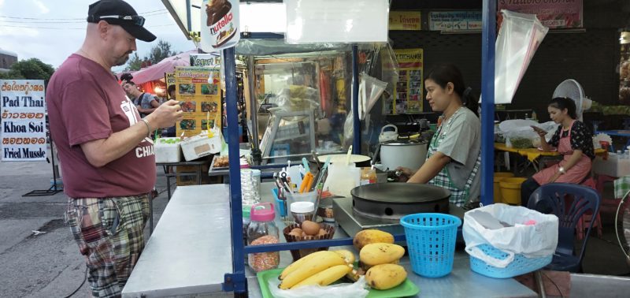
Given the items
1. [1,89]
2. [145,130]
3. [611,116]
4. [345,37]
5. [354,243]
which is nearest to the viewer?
[354,243]

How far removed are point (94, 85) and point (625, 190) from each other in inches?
192

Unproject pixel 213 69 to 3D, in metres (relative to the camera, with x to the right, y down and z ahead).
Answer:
(-1.42, -1.11, 6.14)

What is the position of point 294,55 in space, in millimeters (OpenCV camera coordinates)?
(-250, -1164, 5445)

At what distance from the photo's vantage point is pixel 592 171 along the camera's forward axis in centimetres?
565

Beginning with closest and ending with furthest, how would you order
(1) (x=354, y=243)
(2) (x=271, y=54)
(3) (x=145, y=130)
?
(1) (x=354, y=243)
(3) (x=145, y=130)
(2) (x=271, y=54)

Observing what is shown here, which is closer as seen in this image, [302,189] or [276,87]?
[302,189]

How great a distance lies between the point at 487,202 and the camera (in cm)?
195

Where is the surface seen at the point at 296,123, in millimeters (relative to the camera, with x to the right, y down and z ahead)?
(-206, -285, 4867)

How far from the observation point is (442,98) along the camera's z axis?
2.70 metres

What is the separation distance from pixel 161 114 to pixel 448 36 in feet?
29.4

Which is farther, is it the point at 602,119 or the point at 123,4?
the point at 602,119

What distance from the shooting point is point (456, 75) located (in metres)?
2.67

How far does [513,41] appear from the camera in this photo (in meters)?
1.95

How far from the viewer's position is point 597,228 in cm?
502

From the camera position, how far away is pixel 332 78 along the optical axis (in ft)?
17.1

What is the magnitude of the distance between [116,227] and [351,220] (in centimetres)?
114

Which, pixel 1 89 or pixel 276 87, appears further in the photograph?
pixel 1 89

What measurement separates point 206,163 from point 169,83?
12.3 ft

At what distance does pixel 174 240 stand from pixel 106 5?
3.80ft

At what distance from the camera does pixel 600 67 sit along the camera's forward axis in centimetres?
1042

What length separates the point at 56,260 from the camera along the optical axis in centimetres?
463

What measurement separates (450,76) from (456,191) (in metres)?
0.70
